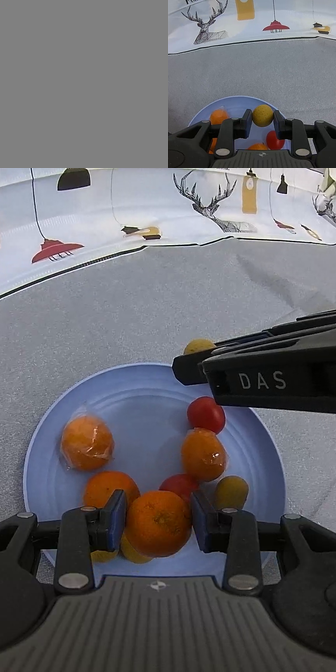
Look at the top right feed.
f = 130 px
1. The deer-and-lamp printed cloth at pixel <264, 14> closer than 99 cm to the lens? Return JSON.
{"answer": true}
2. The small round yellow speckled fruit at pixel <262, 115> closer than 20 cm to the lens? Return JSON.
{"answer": true}
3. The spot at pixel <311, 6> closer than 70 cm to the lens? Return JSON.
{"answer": true}
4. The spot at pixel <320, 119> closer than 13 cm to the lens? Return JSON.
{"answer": false}
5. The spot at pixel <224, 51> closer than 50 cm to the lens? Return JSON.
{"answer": true}
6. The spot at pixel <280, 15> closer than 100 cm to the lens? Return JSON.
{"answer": true}
